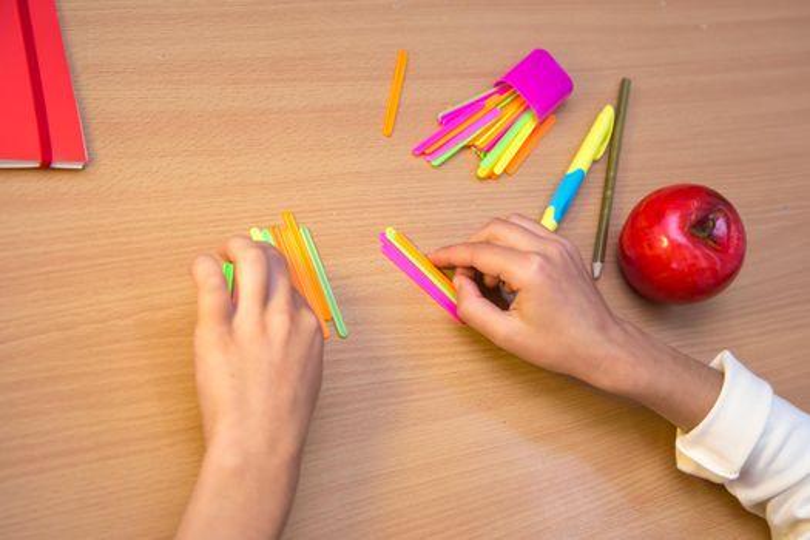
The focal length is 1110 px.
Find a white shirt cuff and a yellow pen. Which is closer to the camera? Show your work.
White shirt cuff: pixel (727, 425), depth ≈ 65.4 cm
Yellow pen: pixel (579, 168), depth ≈ 72.9 cm
Depths: 65.4 < 72.9
Answer: white shirt cuff
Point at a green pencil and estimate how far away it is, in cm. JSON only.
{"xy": [610, 179], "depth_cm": 73.6}
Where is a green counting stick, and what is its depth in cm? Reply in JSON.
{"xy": [324, 283], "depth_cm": 64.1}
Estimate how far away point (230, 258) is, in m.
0.599
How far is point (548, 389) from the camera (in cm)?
65.5
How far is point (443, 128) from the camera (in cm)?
71.6
